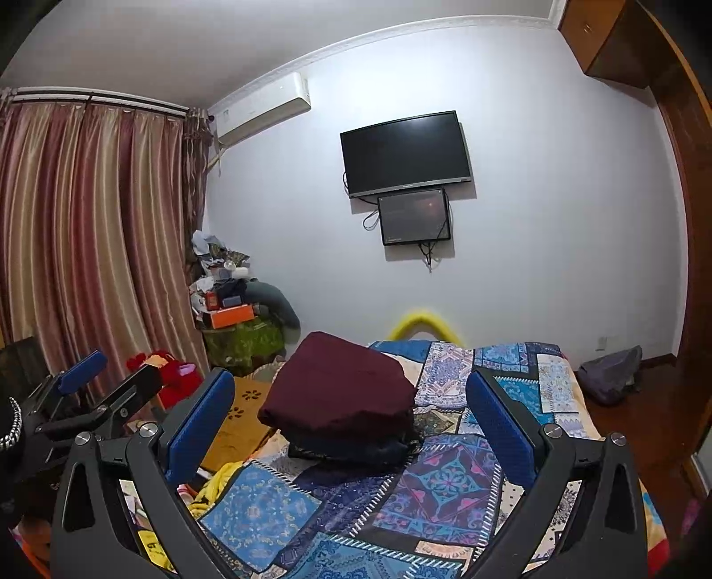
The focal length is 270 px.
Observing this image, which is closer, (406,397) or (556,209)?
(406,397)

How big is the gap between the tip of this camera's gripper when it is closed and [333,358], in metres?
0.512

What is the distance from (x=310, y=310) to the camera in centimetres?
197.2

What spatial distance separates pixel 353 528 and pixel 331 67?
7.724 feet

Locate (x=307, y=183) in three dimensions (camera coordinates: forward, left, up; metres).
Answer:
(1.775, 0.276, 0.774)

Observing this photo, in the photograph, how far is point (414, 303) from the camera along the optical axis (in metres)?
1.670

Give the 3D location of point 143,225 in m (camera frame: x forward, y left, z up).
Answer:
(1.501, 1.439, 0.500)

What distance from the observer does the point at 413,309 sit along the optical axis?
1.682 metres

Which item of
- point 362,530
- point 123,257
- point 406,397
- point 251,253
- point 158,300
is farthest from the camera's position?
point 251,253

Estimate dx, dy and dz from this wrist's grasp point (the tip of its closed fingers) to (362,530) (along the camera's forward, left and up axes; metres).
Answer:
(0.202, -0.023, -0.350)

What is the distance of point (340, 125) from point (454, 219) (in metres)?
0.972

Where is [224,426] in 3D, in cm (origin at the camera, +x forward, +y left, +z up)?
(79.2, 41.6, -43.9)

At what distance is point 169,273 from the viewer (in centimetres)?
168.0

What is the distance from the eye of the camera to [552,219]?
1.221 metres

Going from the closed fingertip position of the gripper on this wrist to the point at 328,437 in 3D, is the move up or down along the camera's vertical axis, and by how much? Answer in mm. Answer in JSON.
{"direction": "down", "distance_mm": 229}

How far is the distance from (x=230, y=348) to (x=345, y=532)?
159.7 cm

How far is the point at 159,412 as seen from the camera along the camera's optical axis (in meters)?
0.994

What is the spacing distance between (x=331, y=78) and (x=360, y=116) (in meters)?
0.440

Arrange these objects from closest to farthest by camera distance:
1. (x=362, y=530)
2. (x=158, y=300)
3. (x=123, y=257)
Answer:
(x=362, y=530) → (x=123, y=257) → (x=158, y=300)

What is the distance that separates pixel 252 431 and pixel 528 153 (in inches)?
75.10

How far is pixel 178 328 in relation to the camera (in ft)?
5.632

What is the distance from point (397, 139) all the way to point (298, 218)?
860mm

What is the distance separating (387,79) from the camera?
4.551 ft

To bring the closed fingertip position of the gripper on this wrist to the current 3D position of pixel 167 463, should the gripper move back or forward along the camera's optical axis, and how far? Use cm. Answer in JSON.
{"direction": "back", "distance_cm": 7.0}

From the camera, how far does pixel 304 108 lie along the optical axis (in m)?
1.643

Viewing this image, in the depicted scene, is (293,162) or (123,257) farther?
(293,162)
